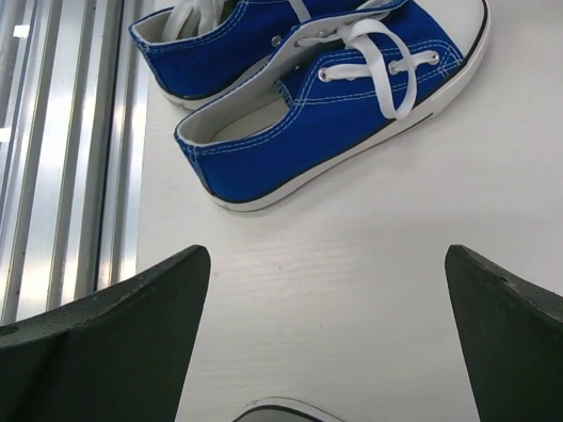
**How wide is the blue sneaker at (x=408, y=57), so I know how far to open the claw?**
8.9 centimeters, roughly.

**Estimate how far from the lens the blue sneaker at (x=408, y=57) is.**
Around 27.4 centimeters.

